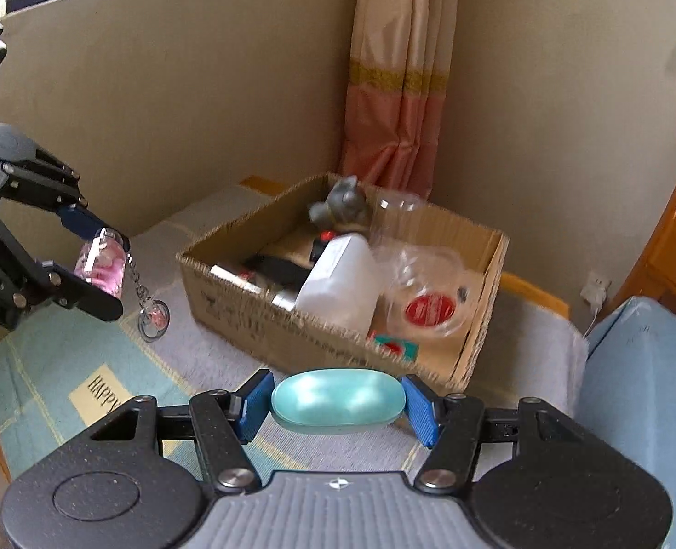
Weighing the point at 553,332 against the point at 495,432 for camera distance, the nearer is the point at 495,432.
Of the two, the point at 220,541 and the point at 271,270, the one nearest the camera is the point at 220,541.
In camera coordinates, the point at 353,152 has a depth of 85.1 centimetres.
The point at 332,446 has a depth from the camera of 23.7 centimetres.
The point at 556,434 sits 7.0 centimetres from the camera.
